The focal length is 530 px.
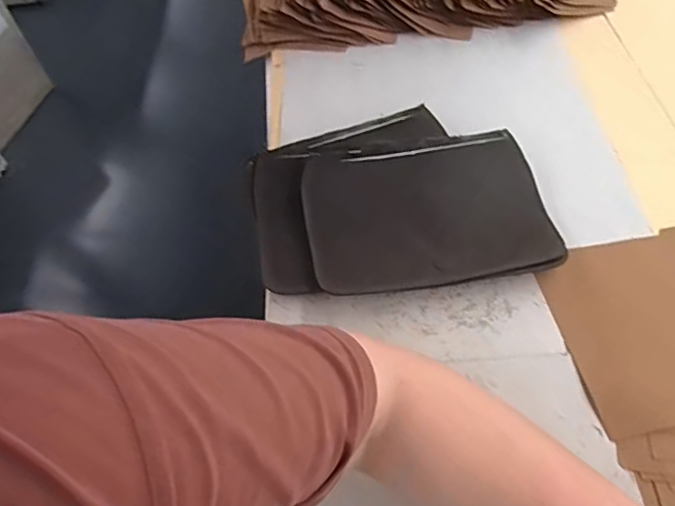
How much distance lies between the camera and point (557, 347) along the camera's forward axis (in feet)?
1.414

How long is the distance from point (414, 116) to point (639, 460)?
1.208ft

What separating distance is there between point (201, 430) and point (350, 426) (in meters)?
0.093

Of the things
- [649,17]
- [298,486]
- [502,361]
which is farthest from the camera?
[649,17]

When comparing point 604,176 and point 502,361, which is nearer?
point 502,361

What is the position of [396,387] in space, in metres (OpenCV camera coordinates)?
(0.034, 0.075, 0.297)

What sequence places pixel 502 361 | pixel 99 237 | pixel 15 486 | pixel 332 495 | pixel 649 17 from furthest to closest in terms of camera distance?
pixel 99 237 > pixel 649 17 > pixel 502 361 > pixel 332 495 > pixel 15 486

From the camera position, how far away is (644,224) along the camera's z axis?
0.495 m

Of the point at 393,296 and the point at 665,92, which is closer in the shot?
the point at 393,296

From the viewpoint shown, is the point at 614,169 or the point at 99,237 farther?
the point at 99,237

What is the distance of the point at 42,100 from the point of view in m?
1.724

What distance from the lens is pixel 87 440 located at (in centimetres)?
16.3

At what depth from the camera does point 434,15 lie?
66.5cm

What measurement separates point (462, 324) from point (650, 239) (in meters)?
0.206

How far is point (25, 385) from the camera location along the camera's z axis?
0.157 meters

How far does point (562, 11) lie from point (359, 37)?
10.60 inches

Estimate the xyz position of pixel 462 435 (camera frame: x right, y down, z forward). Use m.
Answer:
(0.071, 0.103, 0.299)

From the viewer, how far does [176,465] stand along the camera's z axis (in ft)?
0.603

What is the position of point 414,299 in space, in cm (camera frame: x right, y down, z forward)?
(6.9, 4.1, 46.4)

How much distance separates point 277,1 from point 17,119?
1382 mm

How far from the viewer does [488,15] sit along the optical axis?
66.2 centimetres

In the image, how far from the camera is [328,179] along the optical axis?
0.486 meters

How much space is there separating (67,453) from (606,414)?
377mm
